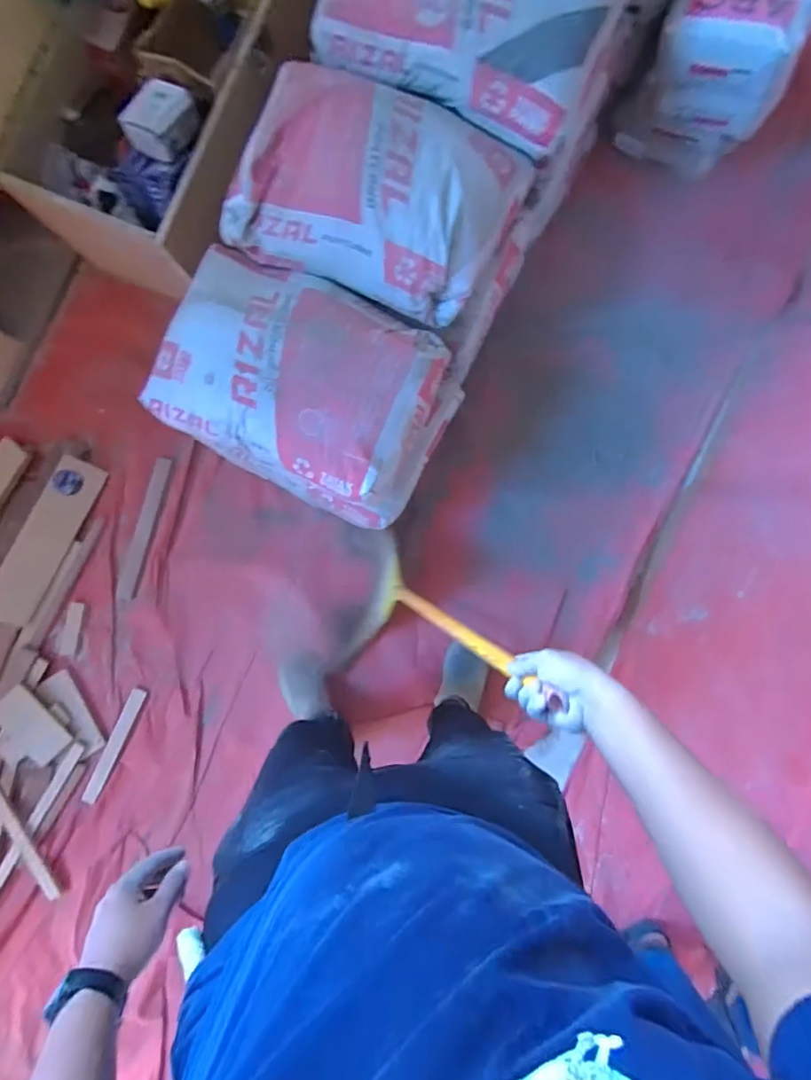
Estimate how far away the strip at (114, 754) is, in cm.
145.3
